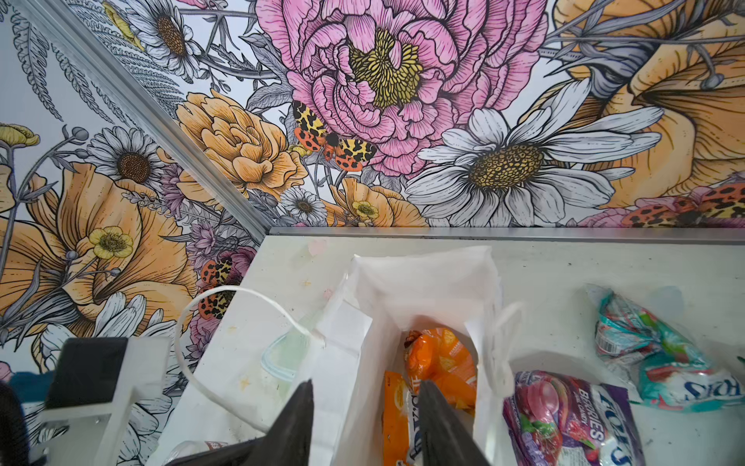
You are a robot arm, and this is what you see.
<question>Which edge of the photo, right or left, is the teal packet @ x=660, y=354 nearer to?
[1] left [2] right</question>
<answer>2</answer>
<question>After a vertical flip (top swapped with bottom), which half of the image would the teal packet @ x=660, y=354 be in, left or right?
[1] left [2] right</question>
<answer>2</answer>
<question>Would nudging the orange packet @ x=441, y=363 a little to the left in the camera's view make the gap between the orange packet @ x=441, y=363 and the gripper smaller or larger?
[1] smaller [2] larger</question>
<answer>1</answer>
